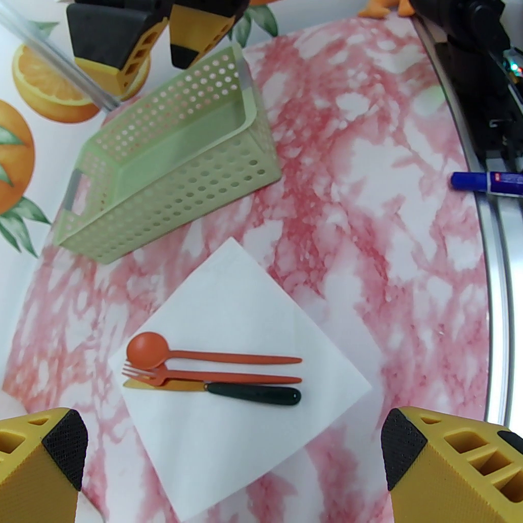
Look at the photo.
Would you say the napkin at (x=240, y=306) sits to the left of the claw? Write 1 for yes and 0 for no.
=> 0
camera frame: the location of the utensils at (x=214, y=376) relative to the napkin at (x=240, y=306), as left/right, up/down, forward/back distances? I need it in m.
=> 0.023 m to the left, 0.057 m down and 0.024 m back
